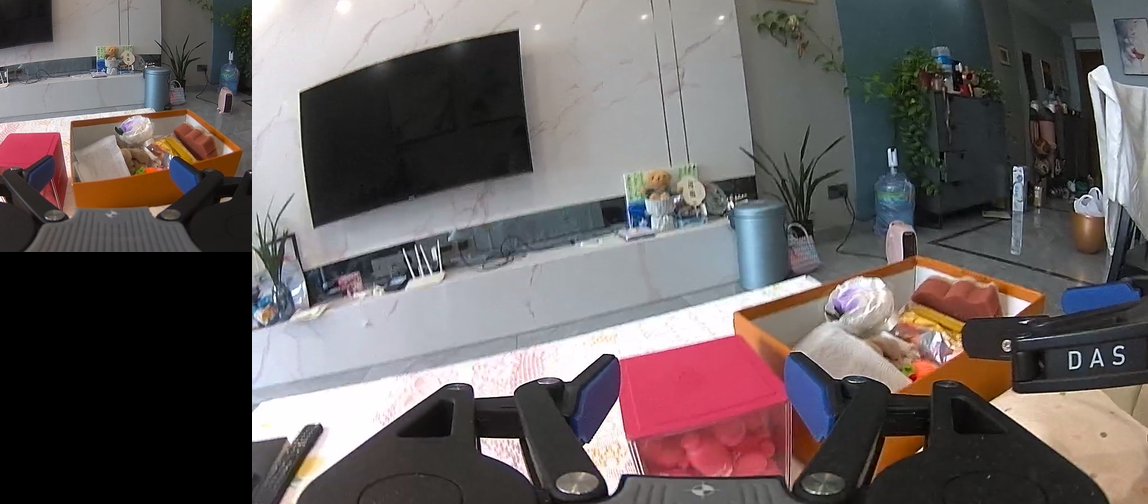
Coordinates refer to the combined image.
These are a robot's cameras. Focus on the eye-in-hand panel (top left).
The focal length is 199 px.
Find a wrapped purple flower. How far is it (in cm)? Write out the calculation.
Position in the image: (134, 126)
Edges: (123, 141), (149, 119)
Size in the image = √((149 - 123)² + (141 - 119)²) = 34 px
Real size ≈ 7.0 cm
Depth = focal length · real size / size in the image = 199 · 7.0 / 34 = 41.0 cm
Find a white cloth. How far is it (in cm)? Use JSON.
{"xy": [101, 157], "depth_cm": 35.7}
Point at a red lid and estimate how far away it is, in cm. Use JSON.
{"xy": [29, 146], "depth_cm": 31.2}
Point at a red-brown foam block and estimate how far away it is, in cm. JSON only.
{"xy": [195, 138], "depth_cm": 34.8}
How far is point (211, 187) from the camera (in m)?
0.072
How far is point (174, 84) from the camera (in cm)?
196.7
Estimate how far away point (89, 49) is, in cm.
195.9
